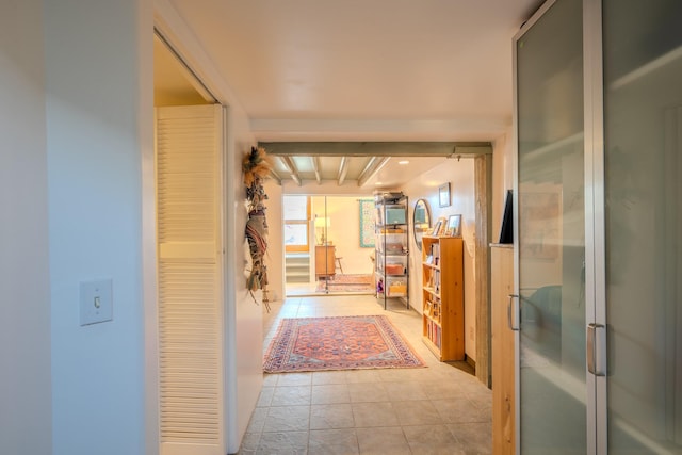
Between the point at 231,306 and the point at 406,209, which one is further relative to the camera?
the point at 406,209

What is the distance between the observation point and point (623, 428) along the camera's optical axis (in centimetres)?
89

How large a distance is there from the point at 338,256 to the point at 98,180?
883cm

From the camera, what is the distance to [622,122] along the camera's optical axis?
35.0 inches

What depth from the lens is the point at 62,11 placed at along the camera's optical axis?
89 centimetres

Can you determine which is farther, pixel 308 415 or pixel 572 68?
pixel 308 415

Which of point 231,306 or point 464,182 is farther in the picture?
point 464,182

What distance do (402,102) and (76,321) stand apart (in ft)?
6.70

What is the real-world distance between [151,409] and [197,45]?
1.46 metres

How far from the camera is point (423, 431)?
7.15 feet

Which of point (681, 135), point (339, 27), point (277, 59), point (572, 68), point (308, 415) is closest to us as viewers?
point (681, 135)

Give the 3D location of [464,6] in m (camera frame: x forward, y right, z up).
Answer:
(1.21, 0.48, 0.85)

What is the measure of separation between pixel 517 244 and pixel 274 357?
2822 millimetres

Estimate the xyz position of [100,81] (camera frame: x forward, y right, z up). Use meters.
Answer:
(0.89, -0.68, 0.42)

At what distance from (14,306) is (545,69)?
1835mm

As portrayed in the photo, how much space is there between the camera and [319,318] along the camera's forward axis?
484cm

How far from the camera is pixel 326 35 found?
1383mm

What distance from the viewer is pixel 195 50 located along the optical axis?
1.40 meters

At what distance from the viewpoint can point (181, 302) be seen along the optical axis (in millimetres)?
1898

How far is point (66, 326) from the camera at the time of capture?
88 cm

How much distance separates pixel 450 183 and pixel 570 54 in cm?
268

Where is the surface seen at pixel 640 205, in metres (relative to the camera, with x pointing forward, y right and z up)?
(0.85, 0.82, 0.06)

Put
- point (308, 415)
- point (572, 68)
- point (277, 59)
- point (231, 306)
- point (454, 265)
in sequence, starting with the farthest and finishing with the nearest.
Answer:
1. point (454, 265)
2. point (308, 415)
3. point (231, 306)
4. point (277, 59)
5. point (572, 68)
